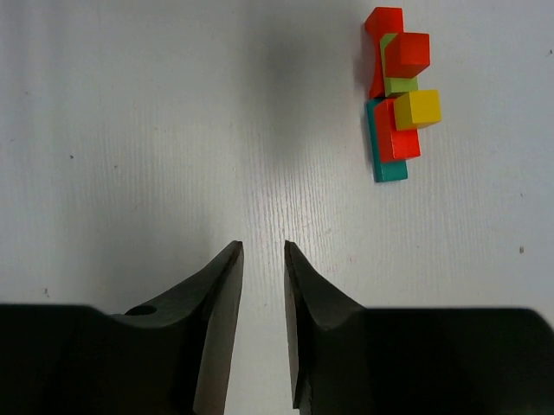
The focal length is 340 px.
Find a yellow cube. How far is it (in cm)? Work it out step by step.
Pixel: (416, 107)
Opposite edges: (394, 112), (439, 107)
Apparent span = √((439 - 394)² + (112 - 107)²) = 45 px
True span ≈ 3.3 cm
Distance = focal length · true span / apparent span = 340 · 3.3 / 45 = 24.9 cm
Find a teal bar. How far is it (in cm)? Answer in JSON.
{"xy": [387, 172], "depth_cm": 30.2}
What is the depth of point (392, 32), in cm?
29.2
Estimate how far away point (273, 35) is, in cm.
30.0
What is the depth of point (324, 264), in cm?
30.3
